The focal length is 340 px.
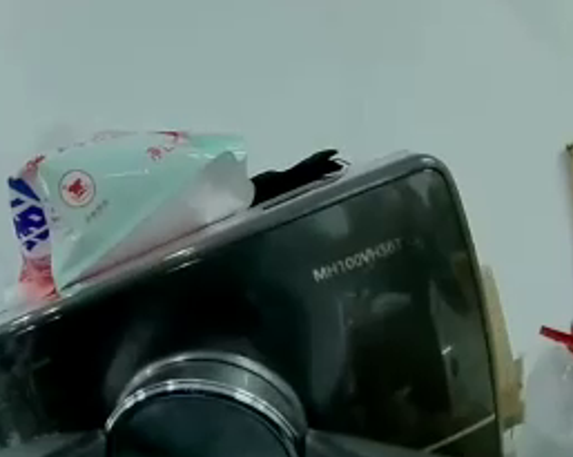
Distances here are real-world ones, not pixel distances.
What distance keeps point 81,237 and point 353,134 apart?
0.766 metres

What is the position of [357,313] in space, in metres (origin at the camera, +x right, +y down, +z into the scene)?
(0.022, 0.025, 0.103)

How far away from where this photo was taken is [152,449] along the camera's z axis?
0.256 feet

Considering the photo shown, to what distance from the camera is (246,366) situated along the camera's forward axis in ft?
0.310

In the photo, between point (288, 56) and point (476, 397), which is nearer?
point (476, 397)

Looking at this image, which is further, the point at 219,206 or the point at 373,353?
the point at 219,206

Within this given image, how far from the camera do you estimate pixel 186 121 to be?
0.830m

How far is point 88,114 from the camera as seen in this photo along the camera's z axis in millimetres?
811

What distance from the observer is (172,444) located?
0.079 metres

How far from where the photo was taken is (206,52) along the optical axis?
812mm

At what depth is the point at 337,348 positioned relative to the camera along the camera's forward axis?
10.2 centimetres

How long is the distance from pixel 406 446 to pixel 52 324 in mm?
132

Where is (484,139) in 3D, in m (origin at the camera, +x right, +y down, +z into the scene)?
(0.526, -0.238, 0.868)

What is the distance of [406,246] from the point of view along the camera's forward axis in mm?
104

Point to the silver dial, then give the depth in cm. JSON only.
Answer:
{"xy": [206, 449], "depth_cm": 7.9}

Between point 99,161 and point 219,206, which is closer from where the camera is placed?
point 99,161

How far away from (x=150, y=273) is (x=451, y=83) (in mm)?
971

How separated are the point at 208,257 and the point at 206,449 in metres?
0.056
